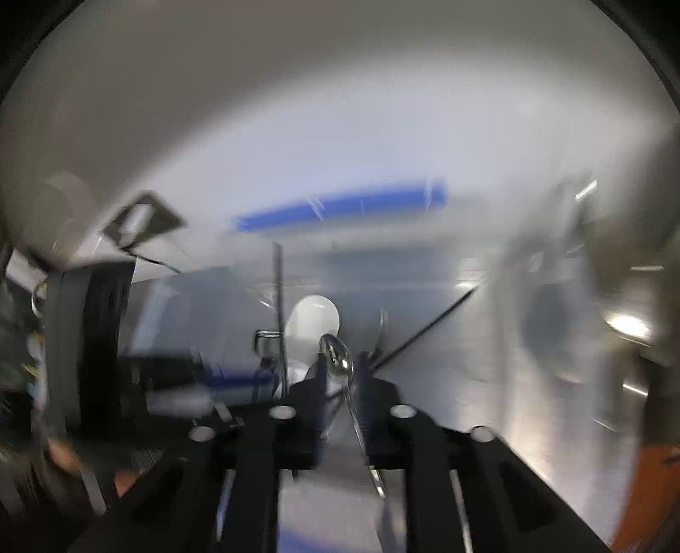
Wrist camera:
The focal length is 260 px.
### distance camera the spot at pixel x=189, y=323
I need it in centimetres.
43.7 centimetres

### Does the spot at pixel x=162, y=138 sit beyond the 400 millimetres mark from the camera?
No

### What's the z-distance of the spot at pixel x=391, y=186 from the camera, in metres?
0.253 metres

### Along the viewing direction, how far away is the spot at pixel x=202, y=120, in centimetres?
19.4 centimetres

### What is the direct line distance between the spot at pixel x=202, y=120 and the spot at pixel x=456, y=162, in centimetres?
25.5 centimetres

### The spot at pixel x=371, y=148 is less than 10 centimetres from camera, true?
No

